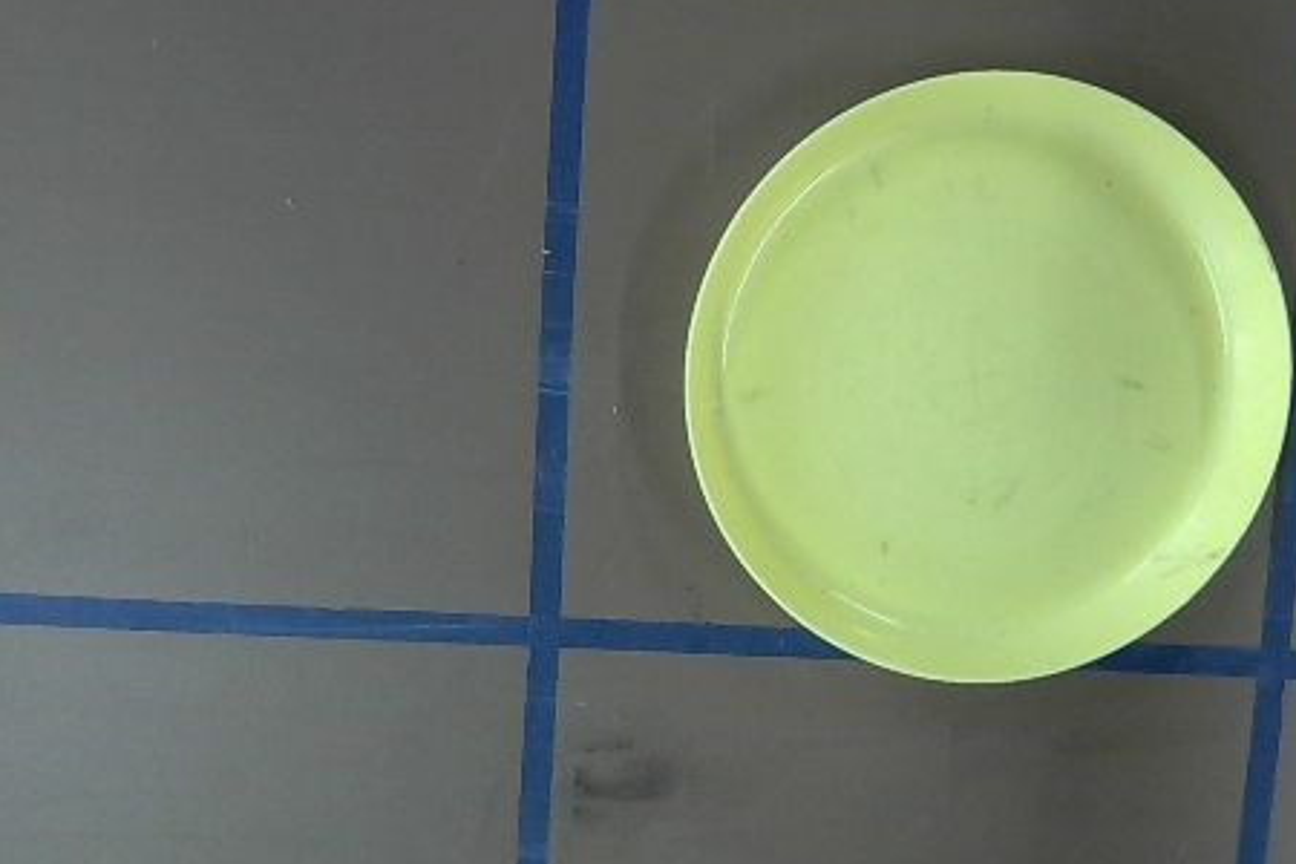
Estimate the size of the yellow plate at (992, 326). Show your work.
True span ≈ 18.6 cm
Opposite edges: (987, 73), (987, 681)
Apparent span = 681 - 73 = 608 px
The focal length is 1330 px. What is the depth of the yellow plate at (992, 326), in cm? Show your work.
Depth = focal length * true span / apparent span = 1330 * 18.6 / 608 = 40.7 cm
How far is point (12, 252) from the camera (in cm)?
40.7
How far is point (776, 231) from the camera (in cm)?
40.8
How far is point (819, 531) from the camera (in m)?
0.421
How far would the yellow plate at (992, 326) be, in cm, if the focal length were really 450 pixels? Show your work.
Depth = focal length * true span / apparent span = 450 * 18.6 / 608 = 13.8 cm
